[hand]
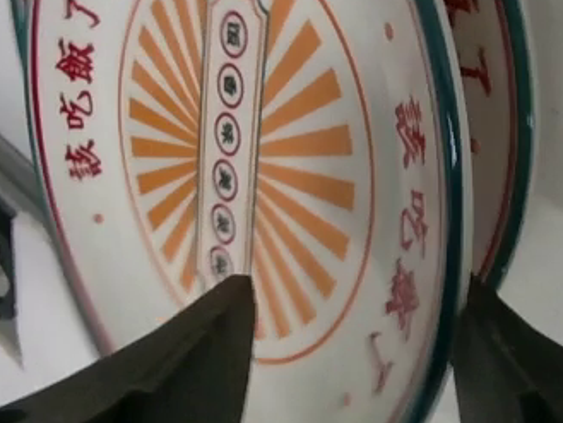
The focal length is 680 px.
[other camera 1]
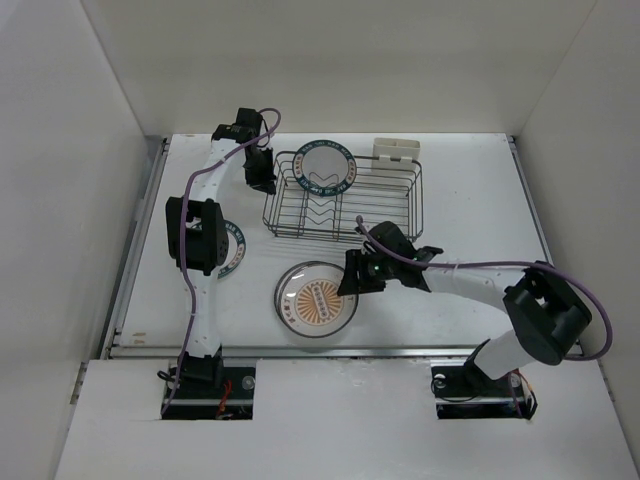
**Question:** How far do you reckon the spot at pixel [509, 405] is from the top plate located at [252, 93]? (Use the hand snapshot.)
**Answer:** The distance is about 12.3 centimeters.

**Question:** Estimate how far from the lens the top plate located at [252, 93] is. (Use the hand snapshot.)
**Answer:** It's about 18.1 centimeters away.

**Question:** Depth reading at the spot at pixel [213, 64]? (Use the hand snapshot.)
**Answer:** 19.1 centimeters or so.

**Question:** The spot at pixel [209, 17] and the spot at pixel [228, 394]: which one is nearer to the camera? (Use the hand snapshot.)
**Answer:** The spot at pixel [228, 394], I think.

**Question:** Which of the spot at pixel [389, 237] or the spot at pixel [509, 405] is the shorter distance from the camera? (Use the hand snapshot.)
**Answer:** Pretty sure it's the spot at pixel [509, 405].

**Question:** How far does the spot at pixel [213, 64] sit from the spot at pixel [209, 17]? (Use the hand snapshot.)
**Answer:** approx 1.2 centimeters

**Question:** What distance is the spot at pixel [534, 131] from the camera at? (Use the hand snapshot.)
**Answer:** Estimated at 14.8 centimeters.

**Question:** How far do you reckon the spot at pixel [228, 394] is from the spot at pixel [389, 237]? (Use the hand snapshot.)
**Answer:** Close to 5.2 centimeters.

